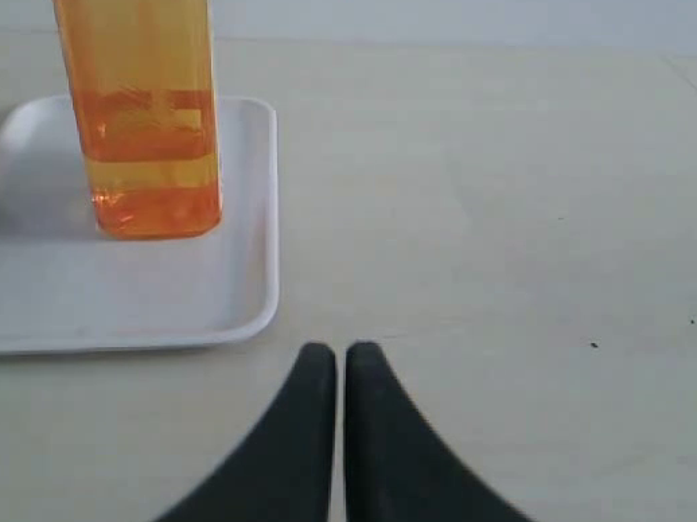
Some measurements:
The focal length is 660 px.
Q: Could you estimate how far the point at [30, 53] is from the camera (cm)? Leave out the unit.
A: 60.2
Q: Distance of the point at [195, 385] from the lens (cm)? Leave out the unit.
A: 32.6
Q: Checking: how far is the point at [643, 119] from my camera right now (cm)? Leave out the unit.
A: 56.3
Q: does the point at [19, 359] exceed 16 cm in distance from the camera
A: yep
